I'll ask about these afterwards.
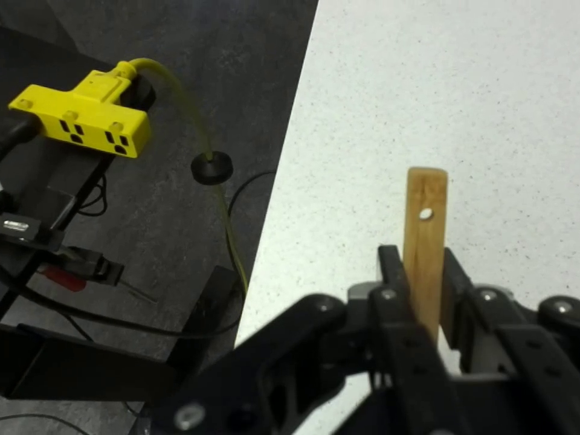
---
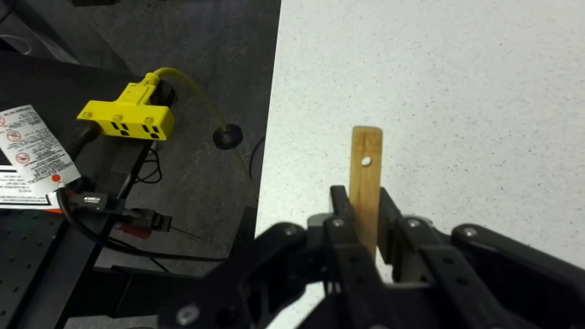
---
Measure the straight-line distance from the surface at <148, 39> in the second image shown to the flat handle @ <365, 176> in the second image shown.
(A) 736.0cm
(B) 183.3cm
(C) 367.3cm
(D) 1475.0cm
(B)
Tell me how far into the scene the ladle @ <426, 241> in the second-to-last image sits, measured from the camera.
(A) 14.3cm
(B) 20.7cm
(A)
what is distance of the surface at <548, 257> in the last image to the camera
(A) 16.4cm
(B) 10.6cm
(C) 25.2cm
(B)
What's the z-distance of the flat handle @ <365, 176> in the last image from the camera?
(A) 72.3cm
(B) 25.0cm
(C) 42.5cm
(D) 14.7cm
(D)
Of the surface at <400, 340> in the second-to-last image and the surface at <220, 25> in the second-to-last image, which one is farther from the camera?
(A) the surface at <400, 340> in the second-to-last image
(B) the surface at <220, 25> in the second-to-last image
(B)
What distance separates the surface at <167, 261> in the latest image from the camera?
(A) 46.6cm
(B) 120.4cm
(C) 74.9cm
(B)
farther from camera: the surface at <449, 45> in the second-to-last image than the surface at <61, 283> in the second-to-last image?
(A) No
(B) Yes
(A)
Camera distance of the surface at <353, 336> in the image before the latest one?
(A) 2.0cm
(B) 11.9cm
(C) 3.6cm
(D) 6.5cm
(B)
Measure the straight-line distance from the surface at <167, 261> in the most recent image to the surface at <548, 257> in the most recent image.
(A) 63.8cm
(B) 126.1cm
(B)
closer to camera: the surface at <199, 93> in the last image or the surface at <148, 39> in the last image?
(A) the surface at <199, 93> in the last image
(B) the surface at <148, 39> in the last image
(A)
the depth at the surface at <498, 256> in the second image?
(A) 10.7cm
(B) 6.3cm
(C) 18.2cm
(A)
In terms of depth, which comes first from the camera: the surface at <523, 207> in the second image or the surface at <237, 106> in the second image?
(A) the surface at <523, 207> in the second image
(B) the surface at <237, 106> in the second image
(A)
